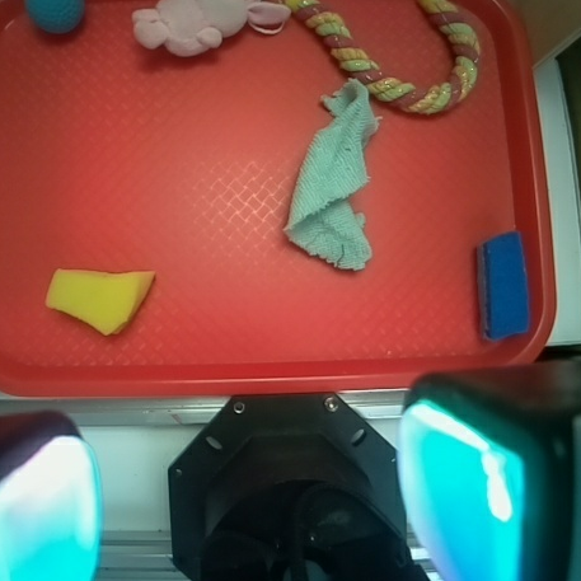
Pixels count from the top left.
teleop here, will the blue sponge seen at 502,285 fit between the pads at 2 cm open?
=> No.
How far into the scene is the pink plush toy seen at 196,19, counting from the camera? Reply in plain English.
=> The pink plush toy seen at 196,19 sits 25.7 cm from the camera.
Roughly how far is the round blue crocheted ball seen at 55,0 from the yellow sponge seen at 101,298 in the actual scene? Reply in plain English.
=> The 3D distance between the round blue crocheted ball seen at 55,0 and the yellow sponge seen at 101,298 comes to 19.8 cm.
